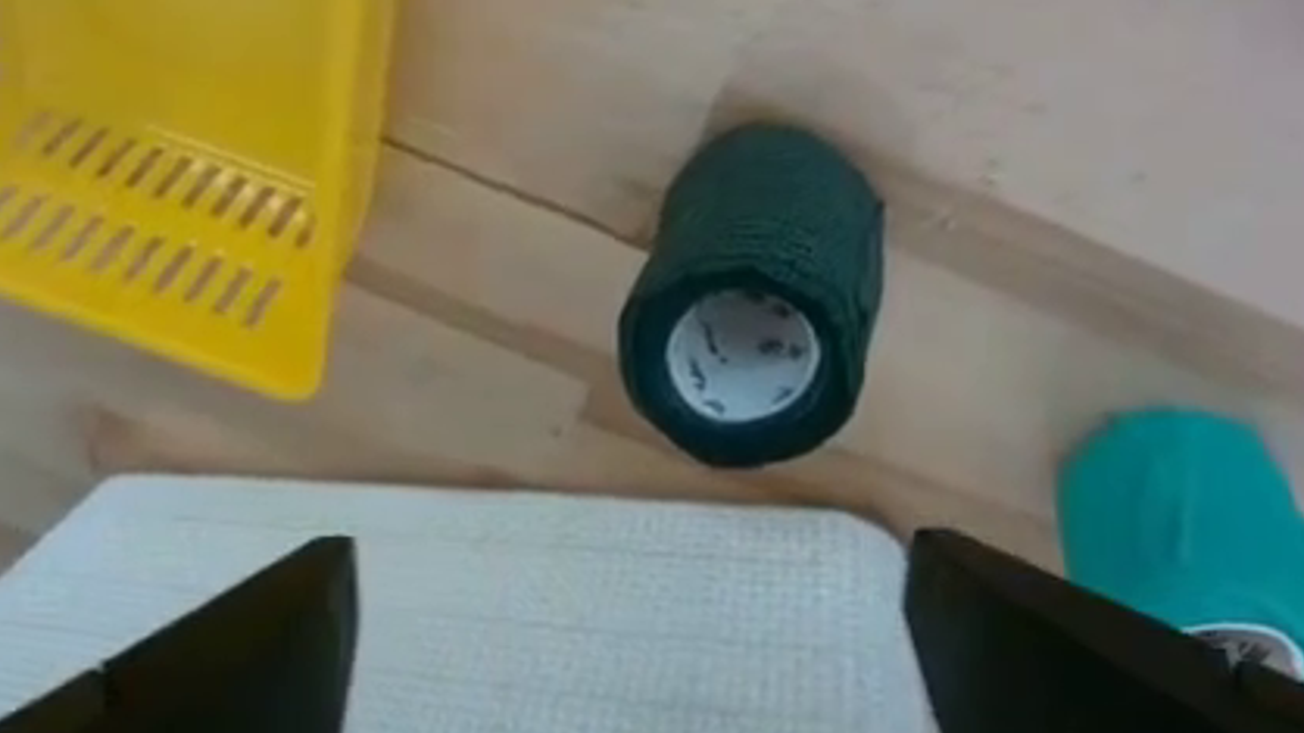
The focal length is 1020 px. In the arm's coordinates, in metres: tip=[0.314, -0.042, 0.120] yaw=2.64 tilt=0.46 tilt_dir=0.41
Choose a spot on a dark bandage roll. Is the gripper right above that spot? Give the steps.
Dark bandage roll: at (750, 332)
Going straight down, the gripper lands at: (769, 212)
Error right in the picture ≈ 0.000 m
Error up in the picture ≈ -0.026 m
Picture right, in the arm's axes = (cos(yaw), sin(yaw)) = (cos(2.64), sin(2.64)) = (-0.877, 0.481)
Picture up, in the arm's axes = (-sin(yaw), cos(yaw)) = (-0.481, -0.877)
Move = error right * picture right + error up * picture up = 0.000 * (-0.877, 0.481) + (-0.026) * (-0.481, -0.877) = (0.013, 0.023) m
New position = tip + move = (0.314, -0.042) + (0.013, 0.023) = (0.327, -0.019) m
Length of the move = sqrt(0.013^2 + 0.023^2) = 0.026 m
Lined up (within 0.02 m)? 0.026 >= 0.02, so no
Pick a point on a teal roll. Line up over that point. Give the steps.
Teal roll: at (1196, 538)
Going straight down, the gripper lands at: (769, 212)
Error right in the picture ≈ 0.093 m
Error up in the picture ≈ -0.063 m
Picture right, in the arm's axes = (cos(yaw), sin(yaw)) = (cos(2.64), sin(2.64)) = (-0.877, 0.481)
Picture up, in the arm's axes = (-sin(yaw), cos(yaw)) = (-0.481, -0.877)
Move = error right * picture right + error up * picture up = 0.093 * (-0.877, 0.481) + (-0.063) * (-0.481, -0.877) = (-0.051, 0.100) m
New position = tip + move = (0.314, -0.042) + (-0.051, 0.100) = (0.263, 0.058) m
Length of the move = sqrt((-0.051)^2 + 0.100^2) = 0.112 m
Lined up before the move (within 0.02 m)? 0.112 >= 0.02, so no
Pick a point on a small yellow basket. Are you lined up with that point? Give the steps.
Small yellow basket: at (63, 79)
Going straight down, the gripper lands at: (769, 212)
Error right in the picture ≈ -0.171 m
Error up in the picture ≈ -0.011 m (measured in the arm's xy plane; from this camera angle, the point appears above the landing spot)
Picture right, in the arm's axes = (cos(yaw), sin(yaw)) = (cos(2.64), sin(2.64)) = (-0.877, 0.481)
Picture up, in the arm's axes = (-sin(yaw), cos(yaw)) = (-0.481, -0.877)
Move = error right * picture right + error up * picture up = -0.171 * (-0.877, 0.481) + (-0.011) * (-0.481, -0.877) = (0.155, -0.073) m
New position = tip + move = (0.314, -0.042) + (0.155, -0.073) = (0.469, -0.115) m
Length of the move = sqrt(0.155^2 + (-0.073)^2) = 0.171 m
Lined up (within 0.02 m)? 0.171 >= 0.02, so no
